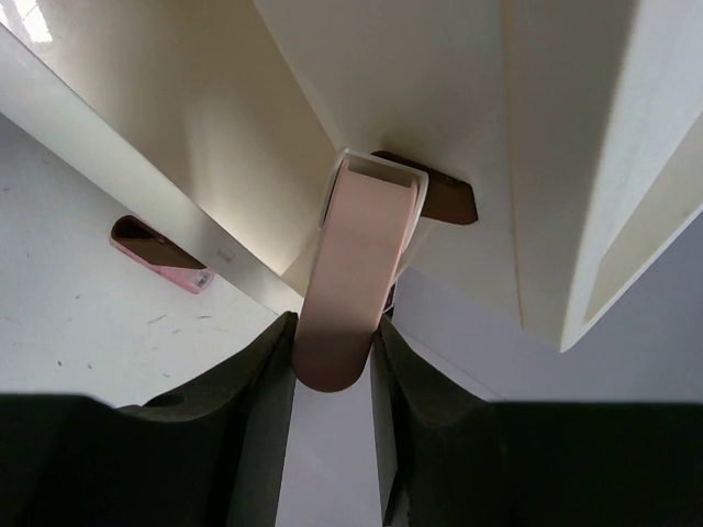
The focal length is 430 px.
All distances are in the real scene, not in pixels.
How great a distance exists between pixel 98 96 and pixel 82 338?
0.536 ft

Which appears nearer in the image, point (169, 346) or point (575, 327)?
point (575, 327)

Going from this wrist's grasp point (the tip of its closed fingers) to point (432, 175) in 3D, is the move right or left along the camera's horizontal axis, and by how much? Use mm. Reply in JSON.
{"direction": "right", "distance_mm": 31}

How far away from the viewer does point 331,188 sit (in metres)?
0.121

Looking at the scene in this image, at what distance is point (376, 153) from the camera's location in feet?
0.477

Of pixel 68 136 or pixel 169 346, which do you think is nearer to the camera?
pixel 68 136

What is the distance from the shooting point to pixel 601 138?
79mm

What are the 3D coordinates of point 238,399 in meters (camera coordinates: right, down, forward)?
(-0.020, 0.022, 0.075)

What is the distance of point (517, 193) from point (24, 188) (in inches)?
9.79

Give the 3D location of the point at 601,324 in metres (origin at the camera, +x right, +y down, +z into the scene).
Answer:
(0.258, 0.056, 0.441)

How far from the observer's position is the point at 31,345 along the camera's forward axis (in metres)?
0.271

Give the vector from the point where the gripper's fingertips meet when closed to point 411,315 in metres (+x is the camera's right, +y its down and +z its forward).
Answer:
(0.097, 0.052, 0.504)

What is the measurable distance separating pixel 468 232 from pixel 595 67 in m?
0.091

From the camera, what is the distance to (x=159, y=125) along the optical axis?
0.240m

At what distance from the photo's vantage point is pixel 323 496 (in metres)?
0.471

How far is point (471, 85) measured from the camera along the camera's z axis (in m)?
0.089

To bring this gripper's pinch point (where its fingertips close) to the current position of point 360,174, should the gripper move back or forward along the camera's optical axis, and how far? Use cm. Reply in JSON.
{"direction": "back", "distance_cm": 2.3}

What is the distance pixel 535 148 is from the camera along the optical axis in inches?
3.64

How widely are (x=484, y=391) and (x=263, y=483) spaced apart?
0.557 metres

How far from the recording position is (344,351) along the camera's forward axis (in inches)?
4.99

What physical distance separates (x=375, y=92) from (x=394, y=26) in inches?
1.06

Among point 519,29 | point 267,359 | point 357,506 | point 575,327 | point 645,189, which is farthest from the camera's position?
point 357,506

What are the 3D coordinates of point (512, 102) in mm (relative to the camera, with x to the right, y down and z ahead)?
(32, -34, 86)

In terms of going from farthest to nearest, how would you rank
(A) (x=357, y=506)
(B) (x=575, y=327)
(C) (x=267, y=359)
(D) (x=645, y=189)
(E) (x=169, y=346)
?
(A) (x=357, y=506) > (E) (x=169, y=346) > (D) (x=645, y=189) > (B) (x=575, y=327) > (C) (x=267, y=359)

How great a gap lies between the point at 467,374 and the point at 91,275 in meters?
0.492

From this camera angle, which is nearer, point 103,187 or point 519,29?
point 519,29

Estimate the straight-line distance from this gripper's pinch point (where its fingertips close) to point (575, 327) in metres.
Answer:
0.116
